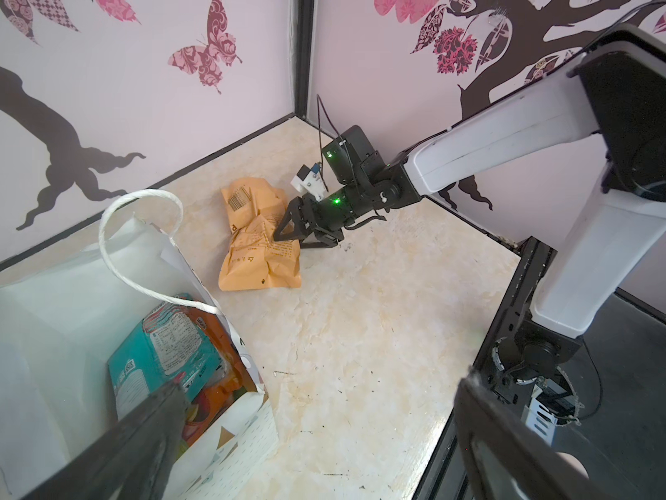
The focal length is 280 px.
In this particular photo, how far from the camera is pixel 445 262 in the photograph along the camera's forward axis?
0.608 m

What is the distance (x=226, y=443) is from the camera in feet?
0.585

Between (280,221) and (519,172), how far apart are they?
519mm

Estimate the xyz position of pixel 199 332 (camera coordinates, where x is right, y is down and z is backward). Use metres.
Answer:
(-0.160, 0.091, -0.326)

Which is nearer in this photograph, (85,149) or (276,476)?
(276,476)

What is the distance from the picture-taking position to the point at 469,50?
21.60 inches

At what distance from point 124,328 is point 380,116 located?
713 millimetres

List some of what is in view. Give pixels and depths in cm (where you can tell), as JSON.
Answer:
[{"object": "orange-red packet", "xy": [215, 389], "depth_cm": 28.9}, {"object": "paper bag", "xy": [244, 441]}, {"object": "teal packet", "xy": [158, 360], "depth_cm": 31.1}]

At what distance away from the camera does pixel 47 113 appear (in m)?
0.436

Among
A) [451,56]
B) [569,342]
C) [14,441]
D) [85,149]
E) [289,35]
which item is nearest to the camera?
[14,441]

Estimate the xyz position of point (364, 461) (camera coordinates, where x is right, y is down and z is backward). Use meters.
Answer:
(0.041, 0.268, -0.396)

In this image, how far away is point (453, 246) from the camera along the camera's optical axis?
0.635m

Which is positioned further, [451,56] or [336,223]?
[451,56]

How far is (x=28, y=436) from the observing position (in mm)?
176

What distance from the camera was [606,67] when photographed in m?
0.210

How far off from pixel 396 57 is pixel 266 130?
39.9cm

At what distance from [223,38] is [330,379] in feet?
2.316

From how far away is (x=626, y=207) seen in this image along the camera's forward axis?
0.263m
